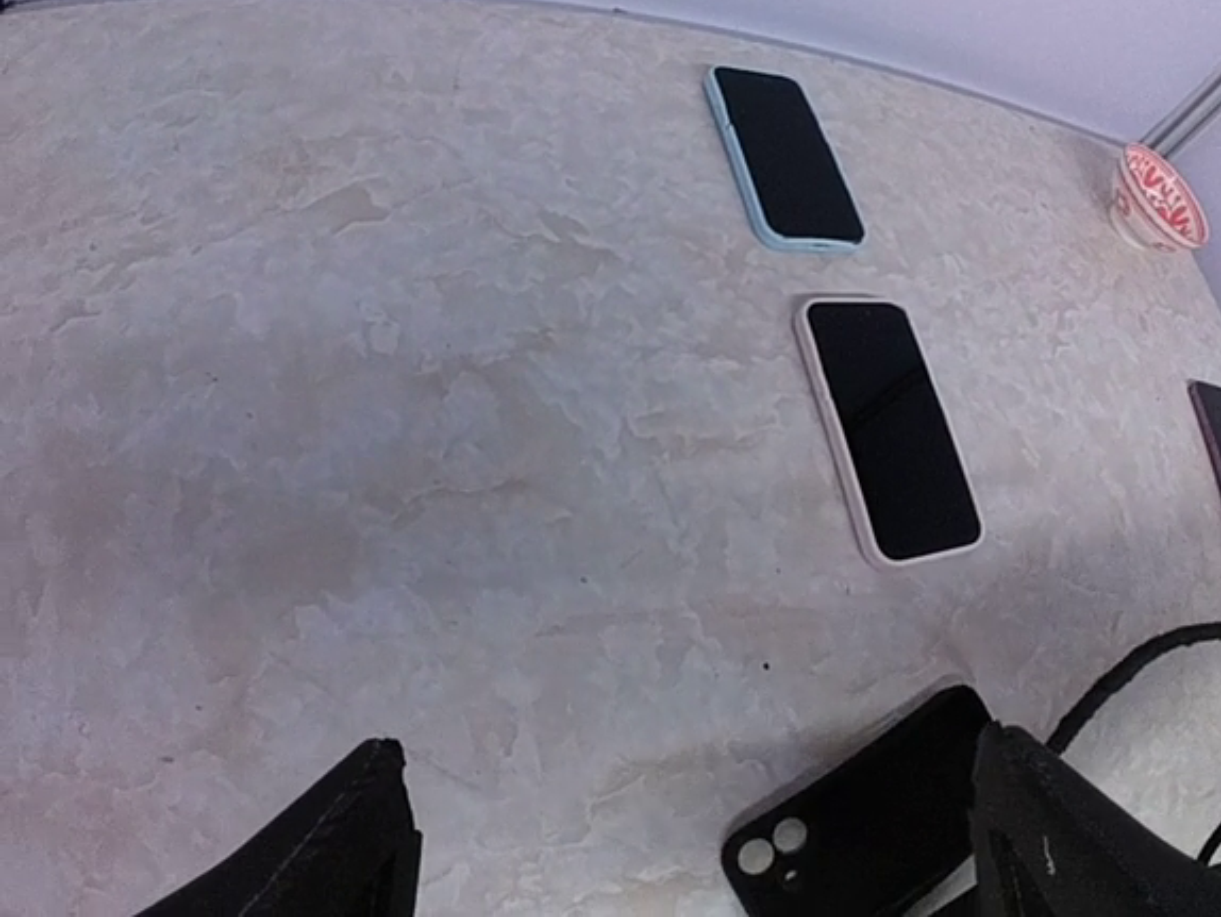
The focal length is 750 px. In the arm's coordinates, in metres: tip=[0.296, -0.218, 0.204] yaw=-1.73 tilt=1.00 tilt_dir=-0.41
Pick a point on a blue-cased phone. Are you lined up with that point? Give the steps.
Blue-cased phone: at (785, 154)
Spot straight below the gripper: (508, 778)
Offset right in the image ≈ 0.138 m
Offset up in the image ≈ 0.352 m
Image right, in the arm's axes = (cos(yaw), sin(yaw)) = (cos(-1.73), sin(-1.73)) = (-0.159, -0.987)
Image up, in the arm's axes = (-sin(yaw), cos(yaw)) = (0.987, -0.159)
Move = offset right · image right + offset up · image up = 0.138 · (-0.159, -0.987) + 0.352 · (0.987, -0.159) = (0.325, -0.192) m
Target = tip + move = (0.296, -0.218) + (0.325, -0.192) = (0.621, -0.410) m
Distance to move = √(0.325² + (-0.192)²) = 0.377 m
Lined up (within 0.02 m)? 0.377 ≥ 0.02, so no
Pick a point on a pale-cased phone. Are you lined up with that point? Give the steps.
Pale-cased phone: at (892, 430)
Spot straight below the gripper: (508, 778)
Offset right in the image ≈ 0.184 m
Offset up in the image ≈ 0.168 m
Image right, in the arm's axes = (cos(yaw), sin(yaw)) = (cos(-1.73), sin(-1.73)) = (-0.159, -0.987)
Image up, in the arm's axes = (-sin(yaw), cos(yaw)) = (0.987, -0.159)
Move = offset right · image right + offset up · image up = 0.184 · (-0.159, -0.987) + 0.168 · (0.987, -0.159) = (0.137, -0.208) m
Target = tip + move = (0.296, -0.218) + (0.137, -0.208) = (0.433, -0.426) m
Distance to move = √(0.137² + (-0.208)²) = 0.249 m
Lined up (within 0.02 m)? 0.249 ≥ 0.02, so no
